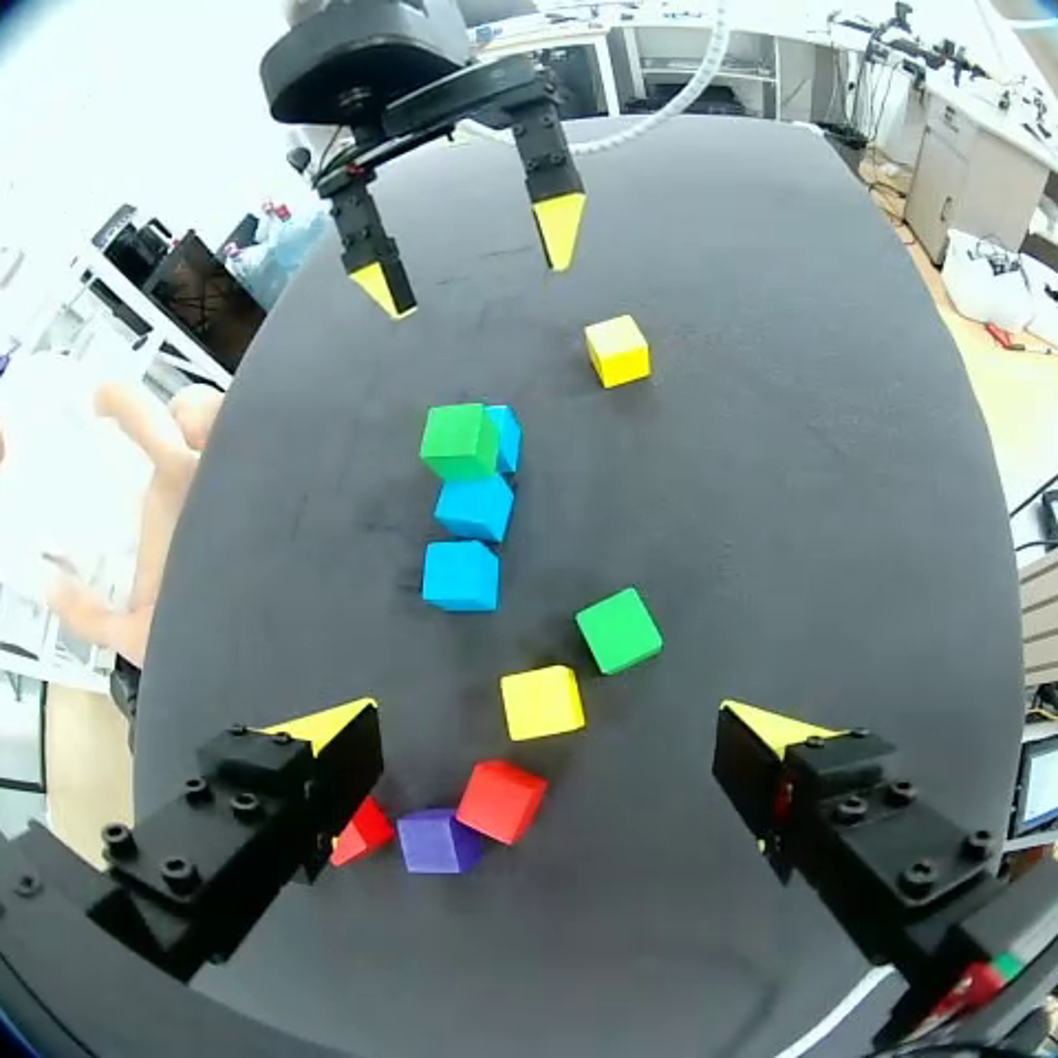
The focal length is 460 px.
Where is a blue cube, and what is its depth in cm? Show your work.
Location: (463, 567)
Opposite edges: (424, 576), (499, 576)
Apparent size = 499 − 424 = 75 px
Physical size ≈ 3.9 cm
Distance from the camera = focal length × physical size / apparent size = 460 × 3.9 / 75 = 23.9 cm
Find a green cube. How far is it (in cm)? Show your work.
Location: (620, 629)
Opposite edges: (604, 599), (636, 665)
Apparent size = √((636 − 604)² + (665 − 599)²) = 73 px
Physical size ≈ 3.3 cm
Distance from the camera = focal length × physical size / apparent size = 460 × 3.3 / 73 = 20.8 cm
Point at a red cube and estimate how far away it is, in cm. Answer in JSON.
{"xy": [503, 794], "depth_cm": 18.5}
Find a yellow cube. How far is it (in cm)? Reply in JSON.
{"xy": [541, 699], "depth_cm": 19.7}
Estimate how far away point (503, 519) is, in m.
0.255
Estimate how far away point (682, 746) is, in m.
0.202
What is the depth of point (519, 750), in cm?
21.9
